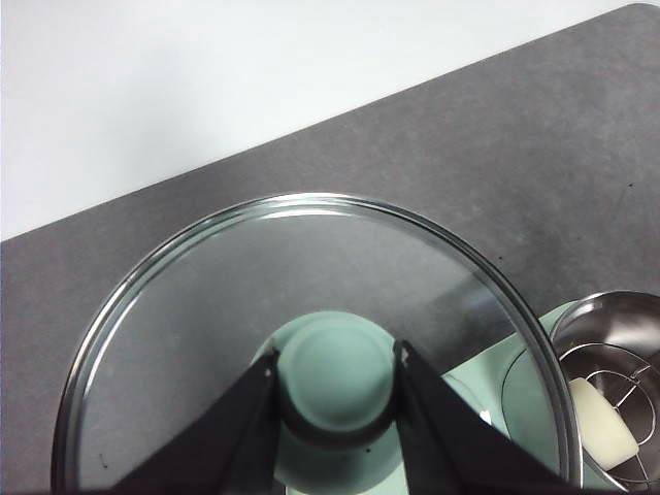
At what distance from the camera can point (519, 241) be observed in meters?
0.559

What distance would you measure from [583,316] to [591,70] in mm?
521

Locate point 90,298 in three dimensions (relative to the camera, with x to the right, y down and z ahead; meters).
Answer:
(-0.262, 0.054, 0.499)

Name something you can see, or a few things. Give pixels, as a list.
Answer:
- glass lid (309, 309)

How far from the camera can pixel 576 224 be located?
1.884 ft

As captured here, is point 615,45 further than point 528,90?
Yes

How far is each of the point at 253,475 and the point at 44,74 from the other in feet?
1.453

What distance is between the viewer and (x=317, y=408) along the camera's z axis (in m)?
0.101

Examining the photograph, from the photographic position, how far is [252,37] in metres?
0.489

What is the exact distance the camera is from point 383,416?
102 millimetres

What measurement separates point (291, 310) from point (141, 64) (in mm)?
278

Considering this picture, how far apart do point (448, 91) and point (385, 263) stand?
0.325 meters

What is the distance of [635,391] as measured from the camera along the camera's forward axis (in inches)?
15.59

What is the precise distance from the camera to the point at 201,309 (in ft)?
1.570

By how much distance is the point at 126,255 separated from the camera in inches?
20.72

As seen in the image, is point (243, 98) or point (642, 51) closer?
point (243, 98)

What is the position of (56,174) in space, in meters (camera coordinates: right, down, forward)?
(-0.296, -0.077, 0.496)

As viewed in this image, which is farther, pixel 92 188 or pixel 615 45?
pixel 615 45
